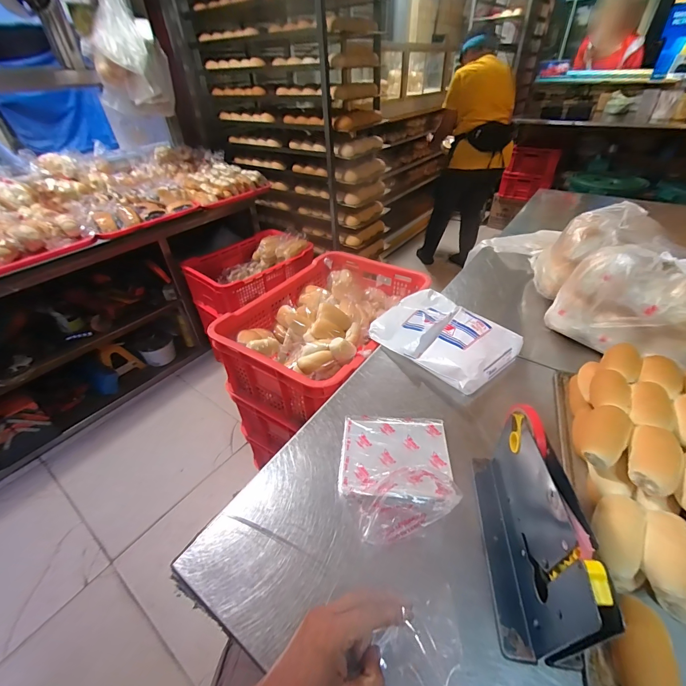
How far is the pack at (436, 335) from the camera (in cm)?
68.8
